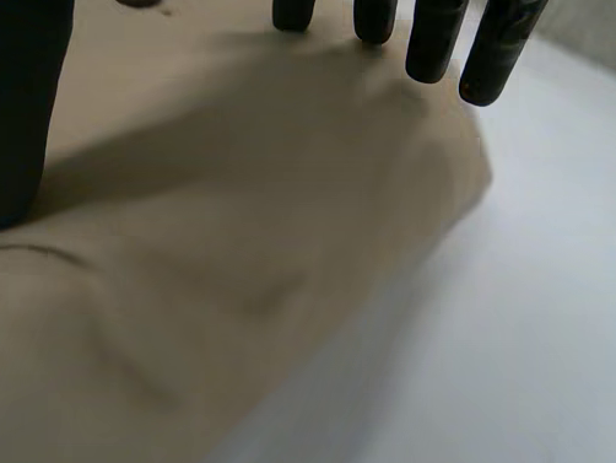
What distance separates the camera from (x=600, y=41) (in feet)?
1.780

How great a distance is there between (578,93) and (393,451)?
0.405 metres

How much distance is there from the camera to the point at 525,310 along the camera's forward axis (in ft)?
1.020

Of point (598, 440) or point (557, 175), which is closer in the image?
point (598, 440)

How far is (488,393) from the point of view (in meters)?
0.272

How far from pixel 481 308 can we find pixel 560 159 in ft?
0.585

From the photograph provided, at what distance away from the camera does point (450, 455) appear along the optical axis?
0.247 m

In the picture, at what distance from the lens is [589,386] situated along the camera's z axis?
0.943 feet

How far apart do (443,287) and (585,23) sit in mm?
424

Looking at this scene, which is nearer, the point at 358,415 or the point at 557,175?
the point at 358,415

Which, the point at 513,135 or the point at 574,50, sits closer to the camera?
the point at 513,135

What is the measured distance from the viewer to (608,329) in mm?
314

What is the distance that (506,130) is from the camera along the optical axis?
16.47 inches

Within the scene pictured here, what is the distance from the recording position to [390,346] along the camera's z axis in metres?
0.275

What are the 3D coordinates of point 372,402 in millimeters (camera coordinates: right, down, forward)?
(33, 87, 254)

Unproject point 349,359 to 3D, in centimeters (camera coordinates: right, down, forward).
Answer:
(2.2, 6.8, 26.5)

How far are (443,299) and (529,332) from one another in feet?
0.178
